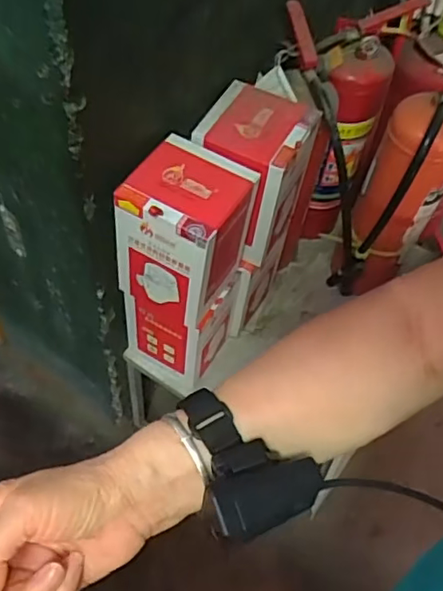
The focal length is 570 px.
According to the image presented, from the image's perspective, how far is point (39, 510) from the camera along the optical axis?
30.1 centimetres

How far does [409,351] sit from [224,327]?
0.742m

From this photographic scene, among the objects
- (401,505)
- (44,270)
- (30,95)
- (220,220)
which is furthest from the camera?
(401,505)

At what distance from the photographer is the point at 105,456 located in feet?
1.119

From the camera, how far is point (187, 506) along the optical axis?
352 mm

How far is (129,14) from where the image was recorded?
0.813 meters

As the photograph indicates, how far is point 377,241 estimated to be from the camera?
1.116 meters

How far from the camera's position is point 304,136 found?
0.850 metres

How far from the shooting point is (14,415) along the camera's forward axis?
151.1 centimetres

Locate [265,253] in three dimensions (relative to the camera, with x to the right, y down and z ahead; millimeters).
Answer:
(75, -72, 1014)

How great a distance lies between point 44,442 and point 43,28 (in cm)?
115.4

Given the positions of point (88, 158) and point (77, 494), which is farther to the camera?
point (88, 158)

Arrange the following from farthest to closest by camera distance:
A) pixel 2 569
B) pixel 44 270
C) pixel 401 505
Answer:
pixel 401 505 → pixel 44 270 → pixel 2 569

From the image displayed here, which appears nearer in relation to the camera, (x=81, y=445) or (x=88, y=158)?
(x=88, y=158)

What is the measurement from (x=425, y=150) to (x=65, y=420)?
1076 mm

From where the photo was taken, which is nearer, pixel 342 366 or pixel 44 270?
pixel 342 366

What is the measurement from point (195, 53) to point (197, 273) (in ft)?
1.238

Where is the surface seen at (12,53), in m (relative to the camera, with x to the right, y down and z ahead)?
(-0.234, -0.268, 0.634)

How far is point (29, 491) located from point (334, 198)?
1077mm

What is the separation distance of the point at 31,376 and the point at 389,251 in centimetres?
99.2

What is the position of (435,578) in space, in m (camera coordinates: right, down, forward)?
(0.180, 0.240, 0.489)

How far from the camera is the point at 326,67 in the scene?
0.976 metres

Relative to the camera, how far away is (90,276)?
91.0cm
